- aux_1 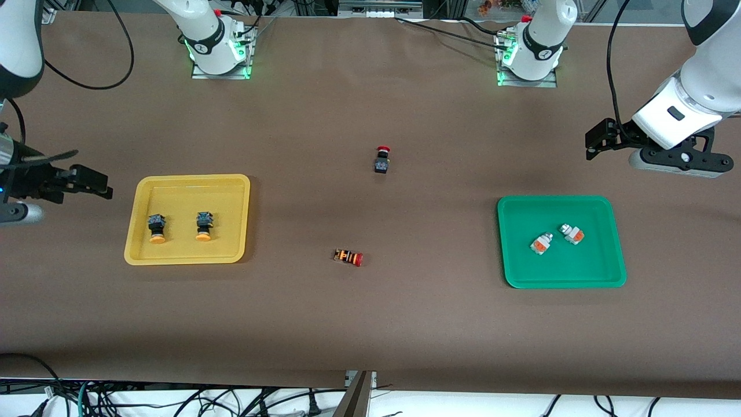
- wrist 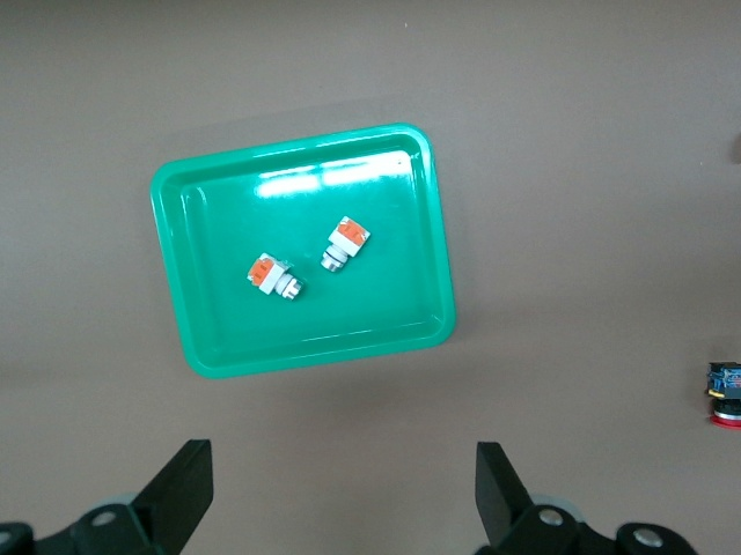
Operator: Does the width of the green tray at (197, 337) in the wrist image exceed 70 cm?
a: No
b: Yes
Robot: a
